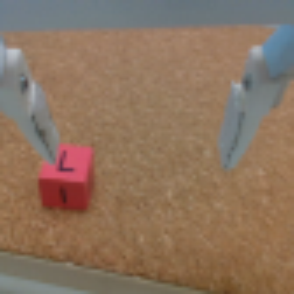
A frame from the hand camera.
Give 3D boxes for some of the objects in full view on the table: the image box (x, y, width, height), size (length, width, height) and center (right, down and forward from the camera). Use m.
1. red cube: [38, 144, 56, 66], [0.038, 0.036, 0.036], [-0.061, 0.025, 0.292] m

